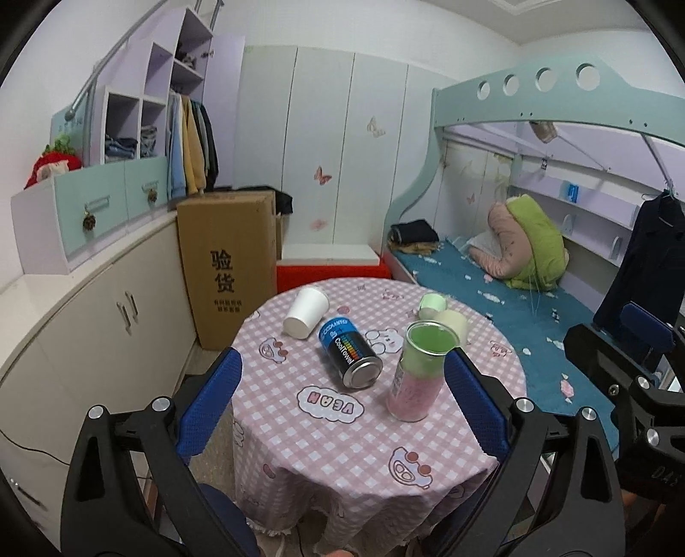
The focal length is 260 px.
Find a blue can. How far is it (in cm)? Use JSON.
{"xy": [358, 364], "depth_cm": 34.3}
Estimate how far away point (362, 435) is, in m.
0.29
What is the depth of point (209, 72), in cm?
115.1
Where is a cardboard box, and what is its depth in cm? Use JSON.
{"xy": [227, 232], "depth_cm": 105.5}
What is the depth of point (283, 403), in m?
0.33
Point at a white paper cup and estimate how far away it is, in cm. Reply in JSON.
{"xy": [310, 306], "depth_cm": 47.6}
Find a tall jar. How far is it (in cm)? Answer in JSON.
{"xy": [429, 341], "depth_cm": 31.1}
